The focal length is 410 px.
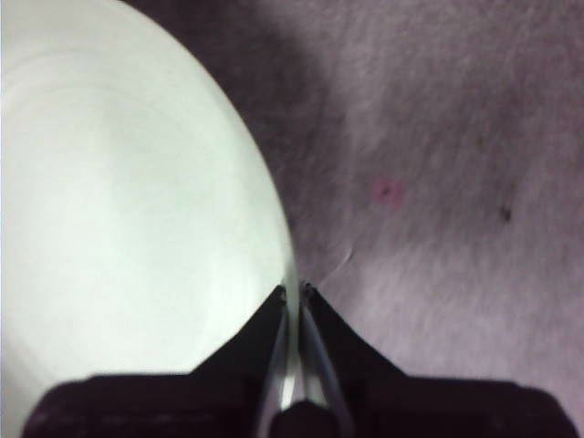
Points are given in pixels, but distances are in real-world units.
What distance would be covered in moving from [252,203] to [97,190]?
0.065 m

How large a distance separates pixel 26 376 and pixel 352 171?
17.7 cm

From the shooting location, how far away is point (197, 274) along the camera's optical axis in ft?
0.535

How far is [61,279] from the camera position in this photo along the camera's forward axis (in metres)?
0.180

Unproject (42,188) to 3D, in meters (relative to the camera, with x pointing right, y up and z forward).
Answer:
(-0.106, 0.012, 0.171)

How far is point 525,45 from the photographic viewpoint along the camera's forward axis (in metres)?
0.120

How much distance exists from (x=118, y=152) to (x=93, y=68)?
0.102ft

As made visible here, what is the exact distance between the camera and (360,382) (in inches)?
2.53

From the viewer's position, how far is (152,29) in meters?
0.146

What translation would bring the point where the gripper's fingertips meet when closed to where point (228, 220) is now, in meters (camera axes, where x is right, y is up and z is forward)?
(-0.026, 0.025, 0.020)

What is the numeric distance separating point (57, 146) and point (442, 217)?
149 millimetres

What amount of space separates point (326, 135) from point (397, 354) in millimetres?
86

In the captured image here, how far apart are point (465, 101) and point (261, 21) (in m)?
0.072

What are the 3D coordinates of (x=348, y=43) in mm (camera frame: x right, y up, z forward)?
(16, 56, 133)

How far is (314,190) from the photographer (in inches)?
5.83

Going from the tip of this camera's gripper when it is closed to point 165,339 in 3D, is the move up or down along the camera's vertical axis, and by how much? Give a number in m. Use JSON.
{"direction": "down", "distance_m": 0.025}

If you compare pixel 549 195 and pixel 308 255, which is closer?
pixel 549 195

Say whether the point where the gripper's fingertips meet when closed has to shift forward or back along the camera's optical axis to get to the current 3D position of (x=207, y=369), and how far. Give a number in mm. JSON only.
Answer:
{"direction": "back", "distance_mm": 53}

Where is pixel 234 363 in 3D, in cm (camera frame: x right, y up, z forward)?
(-1.3, -3.0, 8.4)

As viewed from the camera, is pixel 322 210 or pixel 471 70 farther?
pixel 322 210

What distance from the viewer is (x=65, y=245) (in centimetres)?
17.6

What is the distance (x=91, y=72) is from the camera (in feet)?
0.498

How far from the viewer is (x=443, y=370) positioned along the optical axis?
15.2 cm

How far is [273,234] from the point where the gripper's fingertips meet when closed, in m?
0.028
